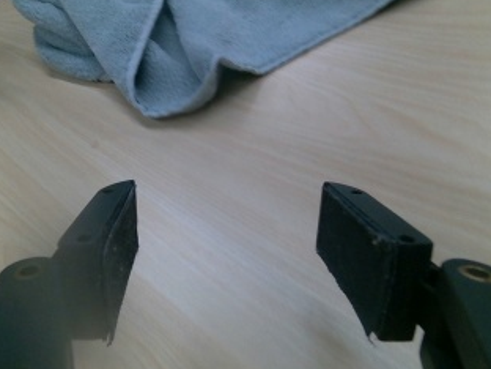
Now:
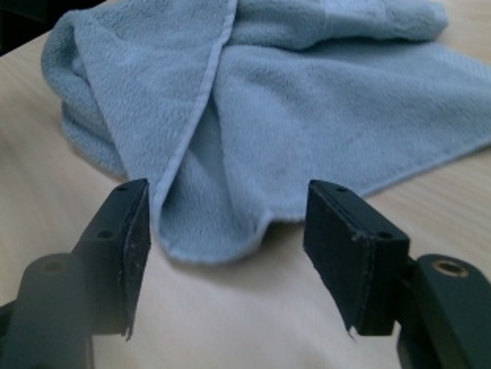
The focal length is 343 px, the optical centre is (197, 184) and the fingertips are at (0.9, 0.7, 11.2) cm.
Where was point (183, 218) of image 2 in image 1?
[152, 91]
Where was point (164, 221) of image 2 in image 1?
[137, 93]
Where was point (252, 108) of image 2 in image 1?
[200, 0]
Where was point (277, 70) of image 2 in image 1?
out of view
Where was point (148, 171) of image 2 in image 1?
[120, 54]
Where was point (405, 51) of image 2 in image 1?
out of view
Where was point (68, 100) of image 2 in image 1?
[40, 21]
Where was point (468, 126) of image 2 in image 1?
out of view
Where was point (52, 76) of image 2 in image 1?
[22, 3]
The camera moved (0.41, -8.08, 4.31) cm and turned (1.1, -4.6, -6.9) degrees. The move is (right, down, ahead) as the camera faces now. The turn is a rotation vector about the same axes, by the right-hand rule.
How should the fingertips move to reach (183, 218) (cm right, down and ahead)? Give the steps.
In image 1: (152, 91)
Lens distortion: small
With the camera's turn undone = (152, 91) rotated by (-1.1, 4.6, 6.9) degrees = (191, 96)
Disparity in y = 96 - 218 = -122 px
Pixels from centre = 96 - 184 = -88 px
Depth = (focal length * move down - pixels from centre * move ahead) / disparity = (343 * (-8.08) - (-88) * 4.31) / (-122) = (-2771.44 - (-379.28)) / (-122) = -2392.16 / (-122) = 19.6 cm
Right of the camera = (x - centre x) * depth / focal length = (183 - 197) * 19.6 / 343 = -0.8 cm
Down from the camera = (y - centre y) * depth / focal length = (218 - 184) * 19.6 / 343 = 1.9 cm
Offset = (right, down, depth) - fingertips = (-0.8, 1.9, 19.6) - (0.9, 0.7, 11.2) = (-1.7, 1.2, 8.4) cm
Is that point where the fingertips would close? no
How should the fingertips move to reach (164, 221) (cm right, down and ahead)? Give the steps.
In image 1: (137, 93)
Lens distortion: small
With the camera's turn undone = (137, 93) rotated by (-1.1, 4.6, 6.9) degrees = (176, 96)
Disparity in y = 96 - 221 = -125 px
Pixels from centre = 96 - 184 = -88 px
Depth = (focal length * move down - pixels from centre * move ahead) / disparity = (343 * (-8.08) - (-88) * 4.31) / (-125) = (-2771.44 - (-379.28)) / (-125) = -2392.16 / (-125) = 19.1 cm
Right of the camera = (x - centre x) * depth / focal length = (164 - 197) * 19.1 / 343 = -1.8 cm
Down from the camera = (y - centre y) * depth / focal length = (221 - 184) * 19.1 / 343 = 2.1 cm
Offset = (right, down, depth) - fingertips = (-1.8, 2.1, 19.1) - (0.9, 0.7, 11.2) = (-2.7, 1.4, 7.9) cm
Is that point where the fingertips would close? no
